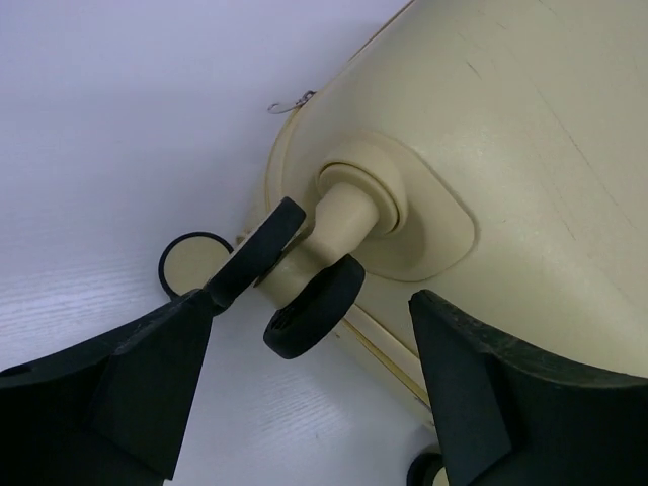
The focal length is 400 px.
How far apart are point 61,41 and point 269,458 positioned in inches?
14.31

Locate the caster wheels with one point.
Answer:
(316, 304)

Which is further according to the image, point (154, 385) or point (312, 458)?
point (312, 458)

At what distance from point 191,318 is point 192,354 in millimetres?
12

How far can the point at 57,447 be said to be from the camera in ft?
0.214

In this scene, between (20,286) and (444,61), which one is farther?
(20,286)

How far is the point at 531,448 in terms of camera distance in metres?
0.065

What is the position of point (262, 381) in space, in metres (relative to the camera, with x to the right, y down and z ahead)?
(-0.050, 0.113, 0.333)

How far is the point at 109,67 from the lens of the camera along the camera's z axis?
1.034ft

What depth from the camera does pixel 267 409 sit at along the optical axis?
331 mm

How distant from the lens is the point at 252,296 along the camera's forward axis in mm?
343

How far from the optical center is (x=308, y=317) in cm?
15.8

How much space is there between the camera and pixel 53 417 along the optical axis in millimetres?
62

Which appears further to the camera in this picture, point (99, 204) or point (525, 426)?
point (99, 204)

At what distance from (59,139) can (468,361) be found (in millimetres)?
319

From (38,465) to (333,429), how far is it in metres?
0.324

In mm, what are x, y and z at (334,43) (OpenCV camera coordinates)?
(13, -221, 434)

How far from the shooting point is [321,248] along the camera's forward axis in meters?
0.165
